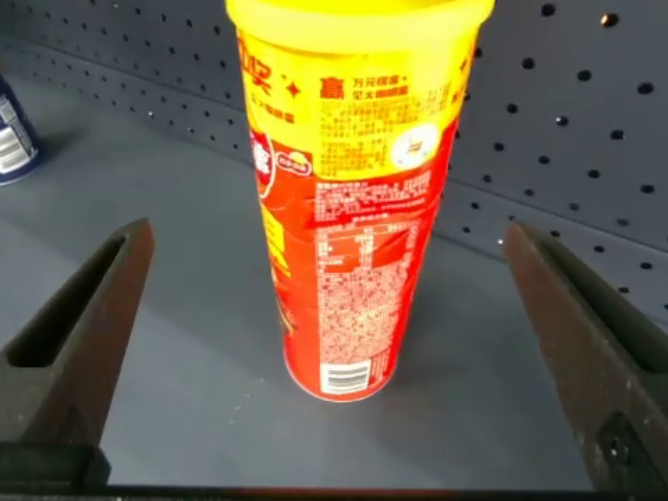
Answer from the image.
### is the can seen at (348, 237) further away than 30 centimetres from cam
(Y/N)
N

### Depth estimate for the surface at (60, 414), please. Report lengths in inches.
about 2.9 inches

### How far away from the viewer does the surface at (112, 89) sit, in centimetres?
about 41.1 centimetres

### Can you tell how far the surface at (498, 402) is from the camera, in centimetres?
about 26.0 centimetres

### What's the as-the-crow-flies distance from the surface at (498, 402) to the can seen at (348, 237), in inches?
about 6.4 inches

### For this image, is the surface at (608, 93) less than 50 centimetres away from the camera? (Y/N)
Y

